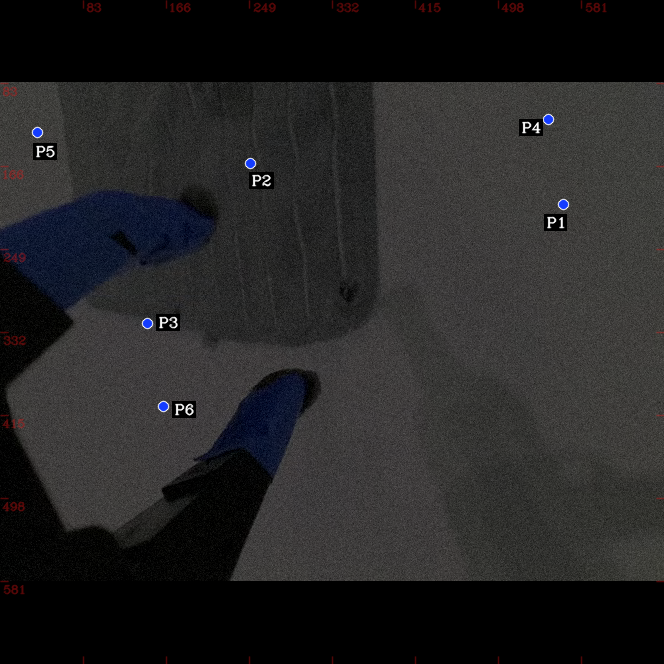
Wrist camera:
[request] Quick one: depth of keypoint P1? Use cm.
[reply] 16.6 cm
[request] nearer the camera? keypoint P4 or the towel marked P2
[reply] keypoint P4
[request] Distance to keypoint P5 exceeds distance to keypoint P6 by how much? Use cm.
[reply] 8.9 cm
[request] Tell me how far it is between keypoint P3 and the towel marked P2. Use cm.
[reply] 17.5 cm
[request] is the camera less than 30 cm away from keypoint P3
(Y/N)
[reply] N
